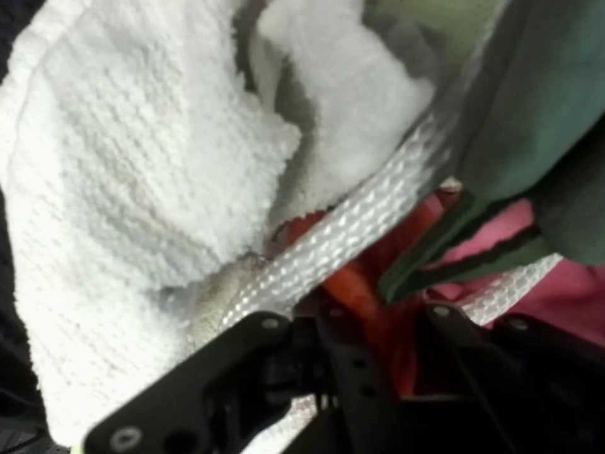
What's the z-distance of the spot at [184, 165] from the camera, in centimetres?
13.3
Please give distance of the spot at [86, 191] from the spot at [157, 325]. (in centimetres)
4.6
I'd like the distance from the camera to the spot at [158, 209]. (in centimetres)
13.8
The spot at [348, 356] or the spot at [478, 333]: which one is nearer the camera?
spot at [348, 356]
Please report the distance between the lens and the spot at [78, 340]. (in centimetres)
14.6
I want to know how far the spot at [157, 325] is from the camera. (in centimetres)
14.3
